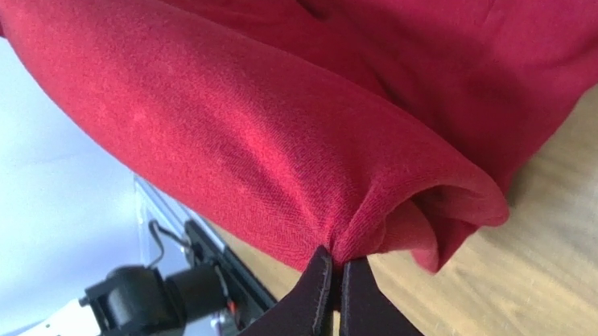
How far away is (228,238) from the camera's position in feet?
2.106

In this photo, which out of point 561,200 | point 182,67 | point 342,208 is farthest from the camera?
point 561,200

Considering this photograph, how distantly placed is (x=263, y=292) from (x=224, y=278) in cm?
8.2

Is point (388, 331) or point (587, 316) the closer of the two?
point (388, 331)

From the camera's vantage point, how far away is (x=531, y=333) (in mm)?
291

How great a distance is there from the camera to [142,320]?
0.560 m

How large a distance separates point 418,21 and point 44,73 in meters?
0.188

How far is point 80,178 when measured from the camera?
796 millimetres

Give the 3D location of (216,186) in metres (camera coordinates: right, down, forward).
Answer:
(-0.026, 0.006, 0.176)

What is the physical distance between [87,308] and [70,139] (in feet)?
0.916

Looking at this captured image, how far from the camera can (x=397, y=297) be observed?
38.8 centimetres

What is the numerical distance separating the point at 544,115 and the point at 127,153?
18.9 cm

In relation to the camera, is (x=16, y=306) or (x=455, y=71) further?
(x=16, y=306)

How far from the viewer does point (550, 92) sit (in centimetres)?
23.9

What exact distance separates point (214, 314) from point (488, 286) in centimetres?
41.2

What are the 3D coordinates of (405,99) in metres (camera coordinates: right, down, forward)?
(0.062, -0.040, 0.303)

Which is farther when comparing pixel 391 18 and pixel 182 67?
pixel 391 18

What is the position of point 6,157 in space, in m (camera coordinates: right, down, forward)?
(-0.379, -0.012, 0.734)

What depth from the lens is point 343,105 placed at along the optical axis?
178 mm

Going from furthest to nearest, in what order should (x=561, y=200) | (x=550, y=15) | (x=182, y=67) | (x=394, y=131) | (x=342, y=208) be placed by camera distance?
1. (x=561, y=200)
2. (x=550, y=15)
3. (x=182, y=67)
4. (x=394, y=131)
5. (x=342, y=208)

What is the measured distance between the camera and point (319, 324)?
89mm

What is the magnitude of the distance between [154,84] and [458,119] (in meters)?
0.159

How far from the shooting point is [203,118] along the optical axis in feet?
0.600
